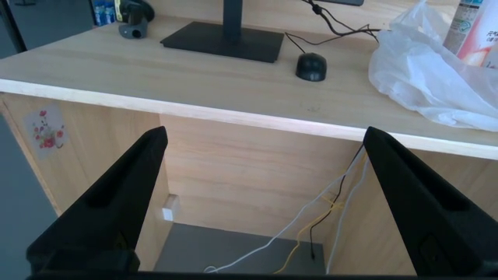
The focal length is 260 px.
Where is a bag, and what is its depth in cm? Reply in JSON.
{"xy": [428, 70], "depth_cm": 33.2}
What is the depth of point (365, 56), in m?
0.550
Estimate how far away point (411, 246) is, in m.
0.092
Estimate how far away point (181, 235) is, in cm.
115.6
